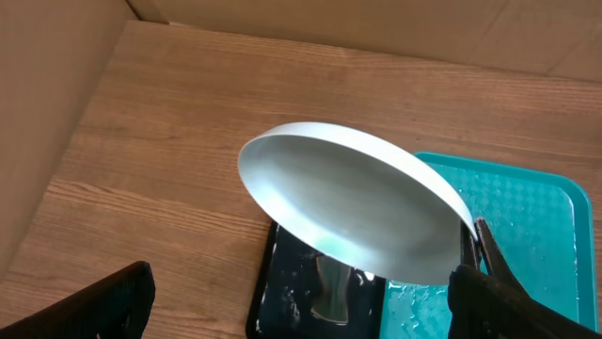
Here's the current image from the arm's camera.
Aligning the TCP with the light-blue plate @ (353, 207) requires a shift to the right.
The forward distance from the fingertips along the approach axis to the light-blue plate @ (353, 207) is 15.0 cm.
